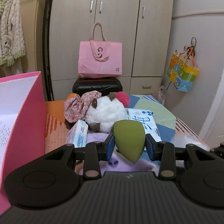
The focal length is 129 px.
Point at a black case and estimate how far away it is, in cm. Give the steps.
Pixel: (97, 85)
Opposite edges: (72, 87), (122, 86)
Size in the image = √((122 - 72)² + (87 - 86)²) = 50 px
Real size ≈ 34.3 cm
Depth = focal length · real size / size in the image = 129 · 34.3 / 50 = 88.5 cm
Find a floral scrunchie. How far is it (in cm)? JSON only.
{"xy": [79, 106], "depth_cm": 22.7}
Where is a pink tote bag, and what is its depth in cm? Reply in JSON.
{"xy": [100, 58], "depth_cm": 83.0}
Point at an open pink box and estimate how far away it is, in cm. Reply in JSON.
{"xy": [24, 112], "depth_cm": 12.0}
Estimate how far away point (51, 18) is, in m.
0.637
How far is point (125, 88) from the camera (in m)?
1.152
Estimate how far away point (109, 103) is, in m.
0.235
